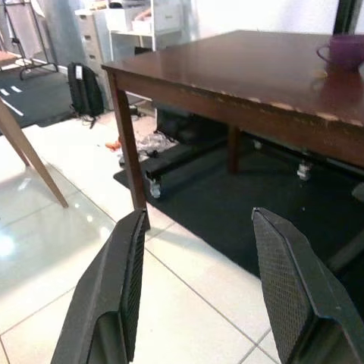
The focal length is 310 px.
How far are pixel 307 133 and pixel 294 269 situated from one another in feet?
1.616

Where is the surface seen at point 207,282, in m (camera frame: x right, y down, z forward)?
(0.084, 0.327, 1.014)

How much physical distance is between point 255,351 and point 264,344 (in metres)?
0.032

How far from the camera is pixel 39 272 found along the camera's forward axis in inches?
42.69

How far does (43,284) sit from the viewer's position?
1038 mm

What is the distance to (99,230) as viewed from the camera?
48.92 inches

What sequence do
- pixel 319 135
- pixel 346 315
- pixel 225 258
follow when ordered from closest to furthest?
pixel 346 315, pixel 319 135, pixel 225 258

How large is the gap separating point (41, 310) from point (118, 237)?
3.418ft

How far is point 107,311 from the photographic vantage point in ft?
0.215

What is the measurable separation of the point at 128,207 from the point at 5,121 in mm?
605

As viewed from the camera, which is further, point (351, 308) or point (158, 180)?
point (158, 180)

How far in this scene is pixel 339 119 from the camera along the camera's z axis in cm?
47.1

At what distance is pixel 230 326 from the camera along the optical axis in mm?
885

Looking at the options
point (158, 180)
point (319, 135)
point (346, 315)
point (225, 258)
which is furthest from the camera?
point (158, 180)

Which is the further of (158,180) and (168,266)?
(158,180)

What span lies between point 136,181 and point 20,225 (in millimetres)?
617

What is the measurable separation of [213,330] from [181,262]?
269mm

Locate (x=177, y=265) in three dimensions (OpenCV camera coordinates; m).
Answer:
(-0.018, 0.288, 1.076)

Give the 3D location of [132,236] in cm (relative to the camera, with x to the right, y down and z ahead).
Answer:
(-1.4, 1.5, 8.8)

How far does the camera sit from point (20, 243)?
3.999 ft

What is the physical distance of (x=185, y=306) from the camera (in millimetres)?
940

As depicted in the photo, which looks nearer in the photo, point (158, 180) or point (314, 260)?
point (314, 260)

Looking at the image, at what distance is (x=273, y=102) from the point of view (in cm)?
54.5
